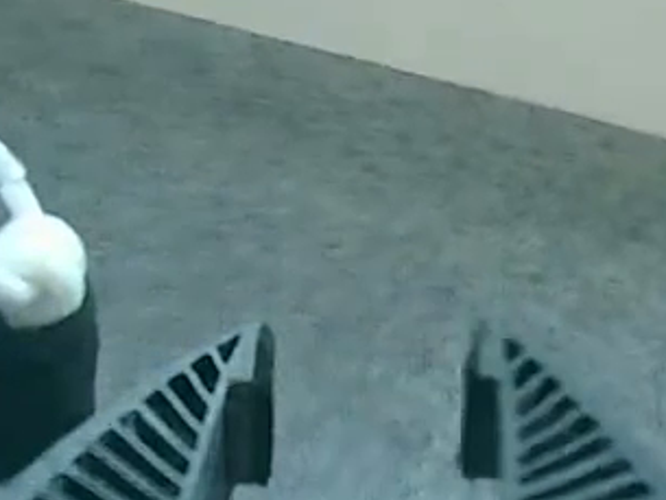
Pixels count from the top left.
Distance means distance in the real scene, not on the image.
Q1. Please give distance of the spot at pixel column 664, row 298 from the spot at pixel column 372, row 319. No need to be exact.
A1. Looks like 5 inches.

Q2. please estimate depth for the spot at pixel column 488, row 92
No need to be exact.
A2. 20 inches from the camera.

Q3. what depth is the spot at pixel column 664, row 298 at
No need to be exact.
A3. 17 inches from the camera.

